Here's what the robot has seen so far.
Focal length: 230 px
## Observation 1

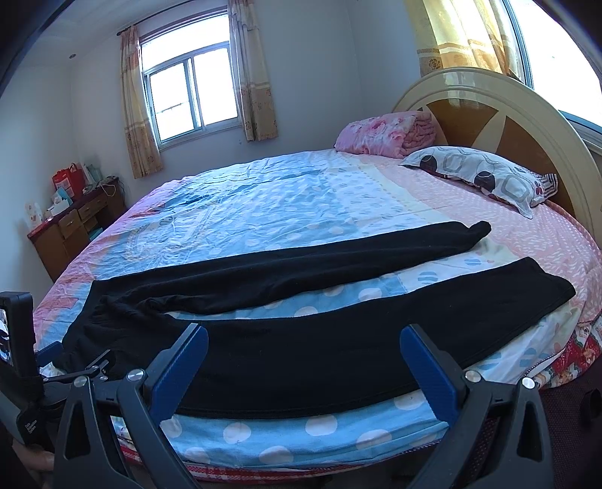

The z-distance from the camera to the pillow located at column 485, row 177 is 53.2 centimeters.
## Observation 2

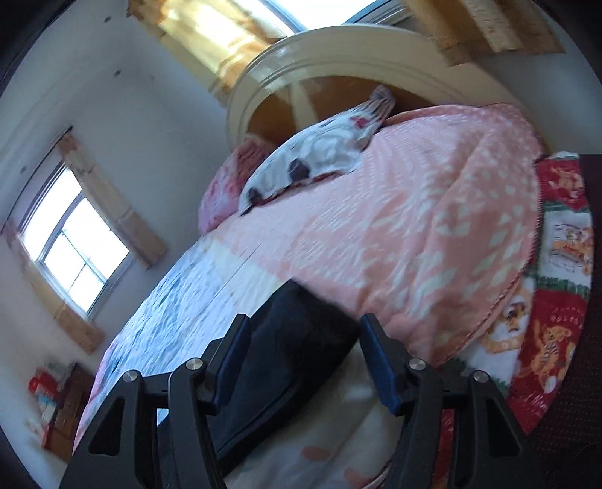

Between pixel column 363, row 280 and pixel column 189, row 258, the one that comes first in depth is pixel column 363, row 280.
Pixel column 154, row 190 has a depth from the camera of 191.7 centimeters.
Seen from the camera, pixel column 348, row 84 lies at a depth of 62.2 centimeters.
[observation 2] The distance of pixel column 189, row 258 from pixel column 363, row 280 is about 101.8 centimeters.
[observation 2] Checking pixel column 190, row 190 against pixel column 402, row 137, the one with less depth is pixel column 402, row 137.
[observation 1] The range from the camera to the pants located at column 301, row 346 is 25.4 centimeters.
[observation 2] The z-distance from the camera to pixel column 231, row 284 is 40.6 centimeters.
